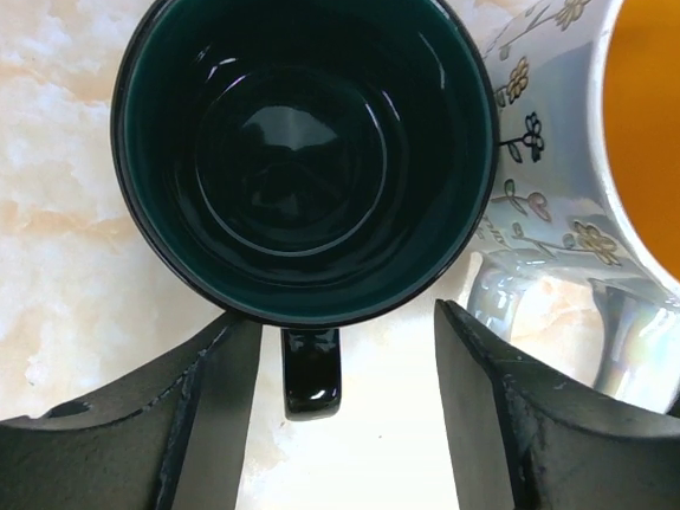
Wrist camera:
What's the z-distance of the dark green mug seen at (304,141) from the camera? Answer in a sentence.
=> It's 6.1 inches away.
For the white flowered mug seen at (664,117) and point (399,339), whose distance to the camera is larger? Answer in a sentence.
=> Point (399,339) is the more distant one.
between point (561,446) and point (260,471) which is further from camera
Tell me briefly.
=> point (260,471)
